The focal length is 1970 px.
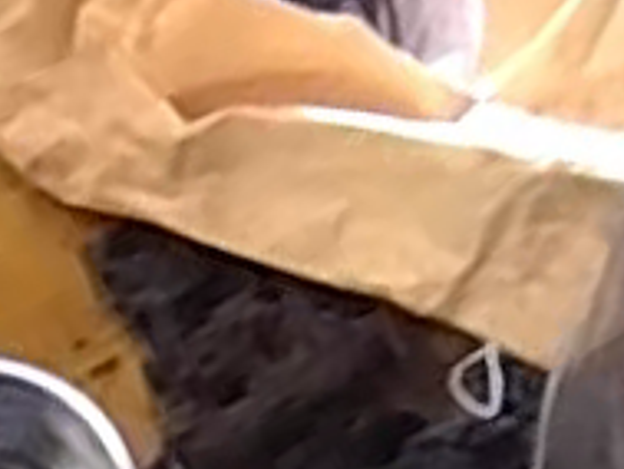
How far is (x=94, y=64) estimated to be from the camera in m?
1.103

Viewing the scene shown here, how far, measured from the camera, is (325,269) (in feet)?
3.433

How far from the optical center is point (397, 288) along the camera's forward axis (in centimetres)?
102.2

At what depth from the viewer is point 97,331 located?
1095 millimetres

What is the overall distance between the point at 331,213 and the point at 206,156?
74mm

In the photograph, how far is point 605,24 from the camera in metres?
1.035

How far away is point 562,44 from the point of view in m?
1.044

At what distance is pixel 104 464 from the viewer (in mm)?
908

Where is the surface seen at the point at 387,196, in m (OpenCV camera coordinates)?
(0.038, -0.019, 1.005)

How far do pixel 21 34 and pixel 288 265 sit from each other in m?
0.209

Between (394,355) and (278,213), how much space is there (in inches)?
3.82

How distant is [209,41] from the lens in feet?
3.381

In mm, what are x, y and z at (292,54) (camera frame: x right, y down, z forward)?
(-11, -92, 1025)

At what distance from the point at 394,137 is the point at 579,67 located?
113mm

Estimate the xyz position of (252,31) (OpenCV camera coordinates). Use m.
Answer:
(-0.031, -0.104, 1.023)

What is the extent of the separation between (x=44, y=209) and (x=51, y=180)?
0.022 meters

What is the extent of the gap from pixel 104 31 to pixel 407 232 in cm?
21.6

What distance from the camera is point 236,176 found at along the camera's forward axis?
1.039 m
